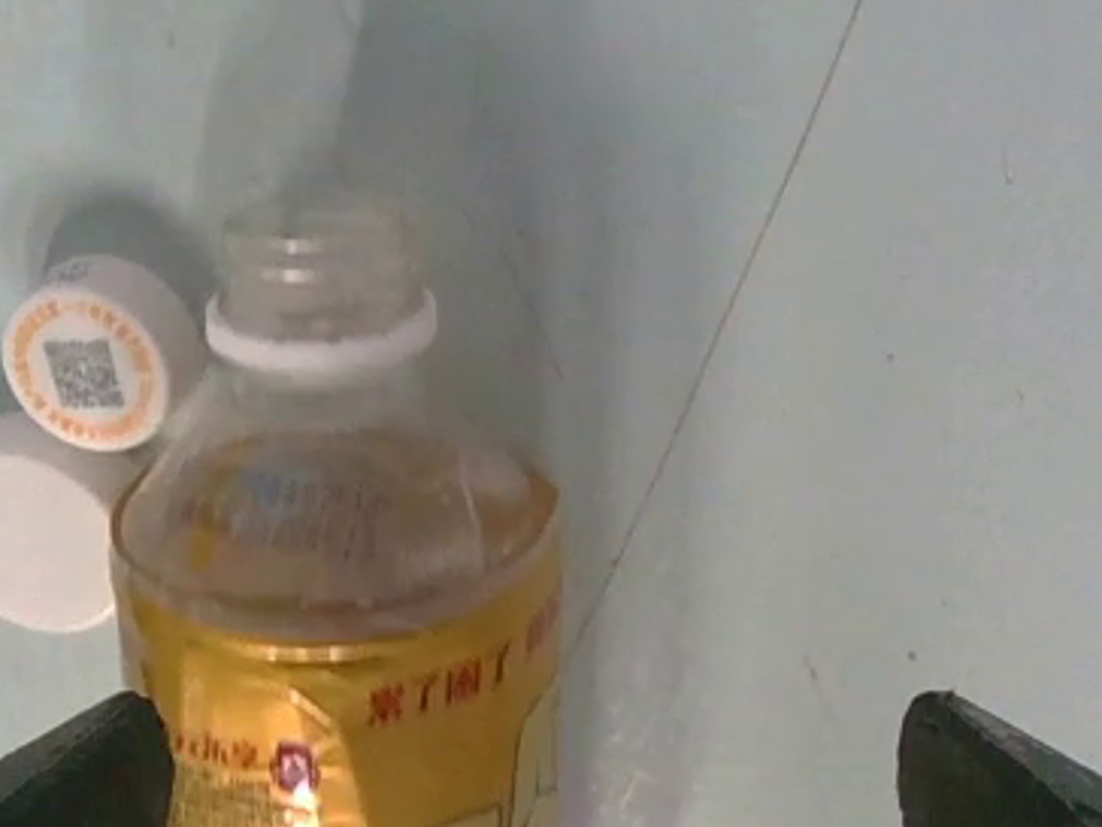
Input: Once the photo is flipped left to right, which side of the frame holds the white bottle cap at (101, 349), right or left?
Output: Right.
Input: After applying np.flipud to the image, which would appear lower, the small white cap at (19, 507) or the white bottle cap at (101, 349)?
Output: The white bottle cap.
